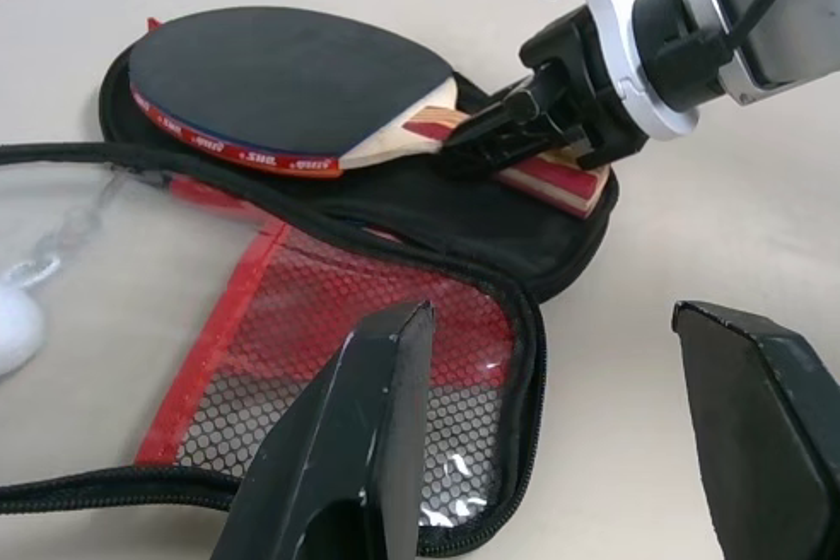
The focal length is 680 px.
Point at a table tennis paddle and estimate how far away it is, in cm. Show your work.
Pixel: (263, 58)
Opposite edges: (130, 72), (459, 113)
Span in the image = √((459 - 130)² + (113 - 72)²) = 332 px
Physical span ≈ 15.9 cm
Depth = focal length · physical span / span in the image = 680 · 15.9 / 332 = 32.6 cm
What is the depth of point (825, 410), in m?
0.069
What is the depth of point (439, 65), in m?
0.372
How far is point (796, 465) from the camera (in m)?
0.066
